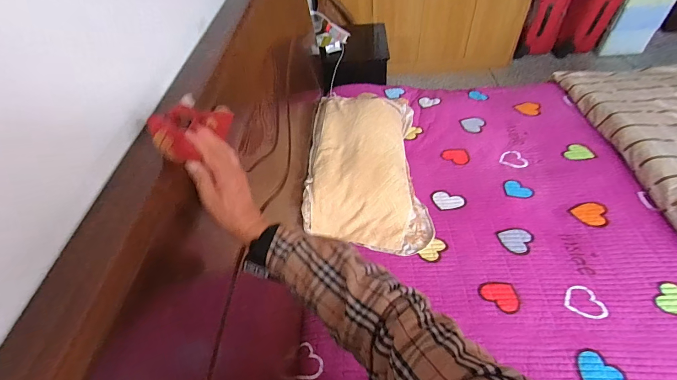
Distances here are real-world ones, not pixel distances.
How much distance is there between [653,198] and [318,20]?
65.98 inches

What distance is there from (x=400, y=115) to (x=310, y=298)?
1032mm

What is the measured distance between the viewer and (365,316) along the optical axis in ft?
1.201

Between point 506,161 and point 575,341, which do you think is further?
point 506,161

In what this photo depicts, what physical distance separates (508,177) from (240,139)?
92.9cm

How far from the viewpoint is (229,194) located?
0.436m

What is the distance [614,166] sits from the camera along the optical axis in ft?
3.453

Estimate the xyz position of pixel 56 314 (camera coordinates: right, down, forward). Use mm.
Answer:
(-245, 108, 291)

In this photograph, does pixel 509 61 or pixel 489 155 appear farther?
pixel 509 61

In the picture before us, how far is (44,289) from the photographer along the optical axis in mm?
307

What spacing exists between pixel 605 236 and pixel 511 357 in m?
0.475

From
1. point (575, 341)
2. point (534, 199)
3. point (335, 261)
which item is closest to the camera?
point (335, 261)

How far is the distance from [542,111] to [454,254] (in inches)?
31.86

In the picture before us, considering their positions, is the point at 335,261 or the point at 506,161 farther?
the point at 506,161

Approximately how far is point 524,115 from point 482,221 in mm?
608

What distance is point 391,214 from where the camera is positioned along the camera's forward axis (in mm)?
1019

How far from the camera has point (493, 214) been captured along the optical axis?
3.465ft

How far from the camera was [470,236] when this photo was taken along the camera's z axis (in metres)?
1.010

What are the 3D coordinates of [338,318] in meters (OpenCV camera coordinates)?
(0.000, 0.150, 0.391)

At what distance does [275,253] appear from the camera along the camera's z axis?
42.4 centimetres

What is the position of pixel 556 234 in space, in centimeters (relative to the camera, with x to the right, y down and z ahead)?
(63.7, 13.2, 97.8)

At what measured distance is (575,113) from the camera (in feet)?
4.313

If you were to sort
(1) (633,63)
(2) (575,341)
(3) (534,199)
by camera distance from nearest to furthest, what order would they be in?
(2) (575,341)
(3) (534,199)
(1) (633,63)
